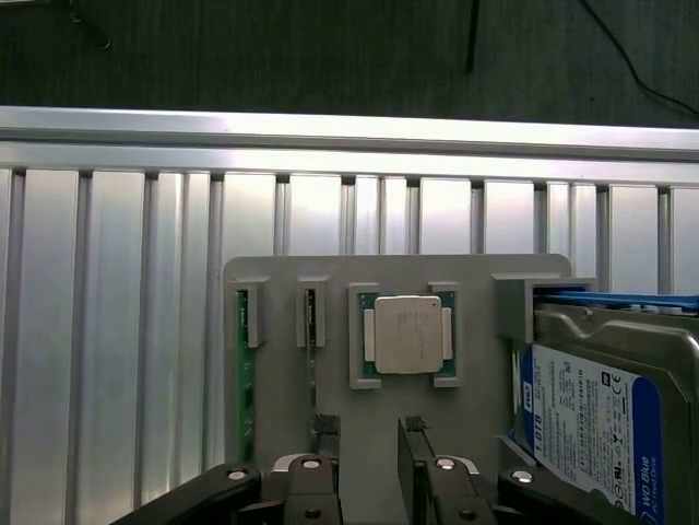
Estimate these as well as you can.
**Question:** Of point (542,125) and point (232,44), which is a longer way from the camera? Tell me briefly.
**Answer:** That would be point (232,44).

**Question:** Of point (185,182) and point (560,413), which is a longer way from the camera? Tell me briefly.
**Answer:** That would be point (185,182).

**Question:** Of point (643,174) and point (468,114), which is a longer way from the camera? Tell me briefly.
**Answer:** That would be point (468,114).

**Question:** please estimate depth for point (637,349)
Tell me briefly.
**Answer:** Estimated at 14.7 cm.

**Question:** how far away is point (468,114) from point (560,413)
Tell me briefly.
**Answer:** Roughly 107.1 cm.

**Question:** Checking: how far is point (542,125) from point (232,44)? Tell me briefly.
**Answer:** Looks like 106.1 cm.

